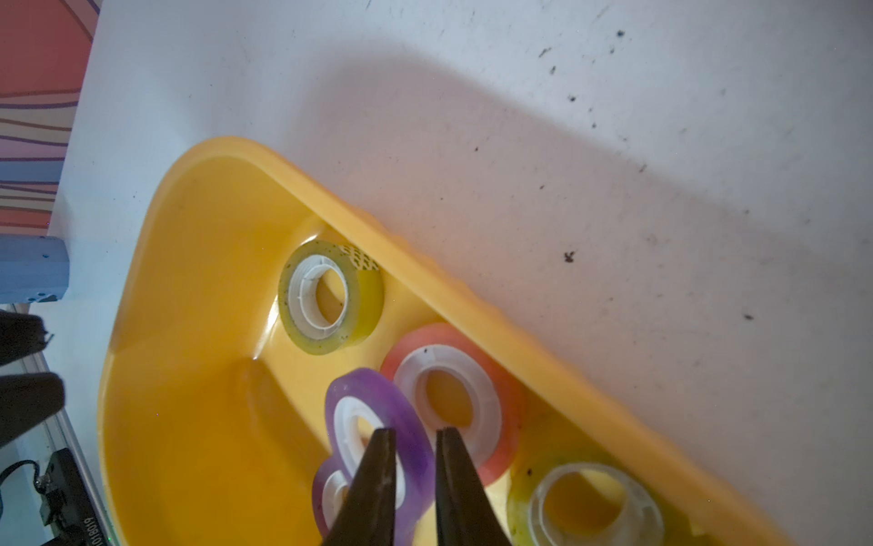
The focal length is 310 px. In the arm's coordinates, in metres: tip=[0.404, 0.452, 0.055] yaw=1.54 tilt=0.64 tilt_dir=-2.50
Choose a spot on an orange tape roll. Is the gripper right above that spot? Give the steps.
Orange tape roll: pixel (432, 349)
Going straight down, the gripper lands at: (433, 438)
Gap right in the picture ≈ -0.007 m
Gap up in the picture ≈ 0.024 m
Picture right, in the arm's axes = (cos(yaw), sin(yaw)) = (cos(1.54), sin(1.54)) = (0.031, 1.000)
Picture up, in the arm's axes = (-sin(yaw), cos(yaw)) = (-1.000, 0.031)
Move = gap right * picture right + gap up * picture up = -0.007 * (0.031, 1.000) + 0.024 * (-1.000, 0.031) = (-0.024, -0.006) m
New position = tip + move = (0.404, 0.452) + (-0.024, -0.006) = (0.380, 0.446) m
Length of the move = sqrt((-0.024)^2 + (-0.006)^2) = 0.025 m
Lined up (within 0.02 m)? 0.025 >= 0.02, so no
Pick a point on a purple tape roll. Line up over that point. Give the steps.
Purple tape roll: pixel (347, 404)
Going straight down, the gripper lands at: (433, 438)
Gap right in the picture ≈ -0.032 m
Gap up in the picture ≈ 0.006 m
Picture right, in the arm's axes = (cos(yaw), sin(yaw)) = (cos(1.54), sin(1.54)) = (0.031, 1.000)
Picture up, in the arm's axes = (-sin(yaw), cos(yaw)) = (-1.000, 0.031)
Move = gap right * picture right + gap up * picture up = -0.032 * (0.031, 1.000) + 0.006 * (-1.000, 0.031) = (-0.007, -0.032) m
New position = tip + move = (0.404, 0.452) + (-0.007, -0.032) = (0.397, 0.420) m
Length of the move = sqrt((-0.007)^2 + (-0.032)^2) = 0.033 m
Lined up before moving (within 0.02 m)? 0.033 >= 0.02, so no
